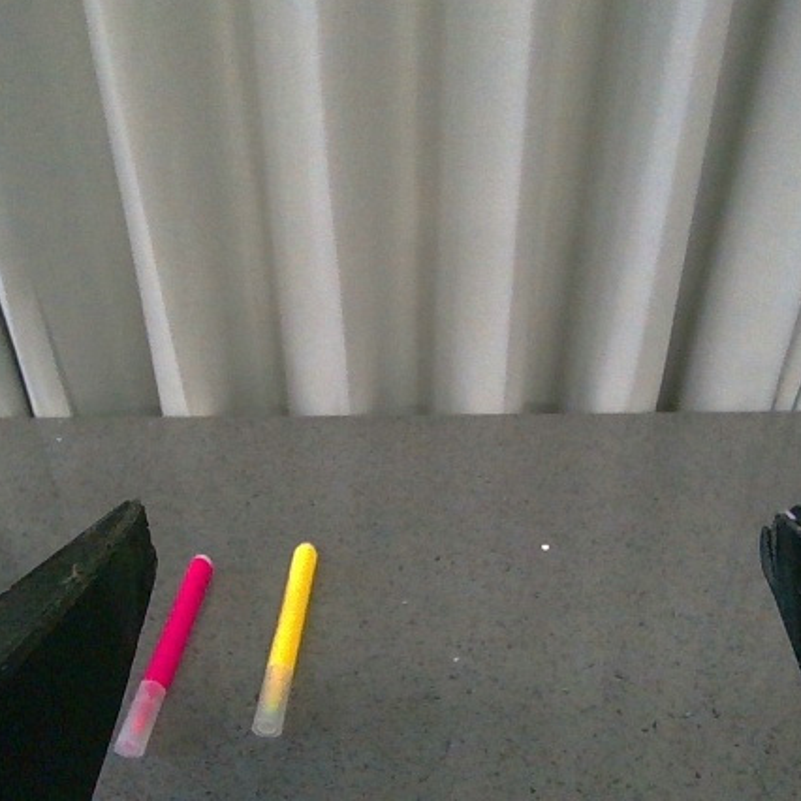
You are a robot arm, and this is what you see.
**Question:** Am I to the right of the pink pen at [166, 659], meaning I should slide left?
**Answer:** yes

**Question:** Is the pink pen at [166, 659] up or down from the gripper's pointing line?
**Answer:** Move the gripper down.

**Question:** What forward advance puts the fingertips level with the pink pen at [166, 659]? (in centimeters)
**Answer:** 20.1 cm ahead.

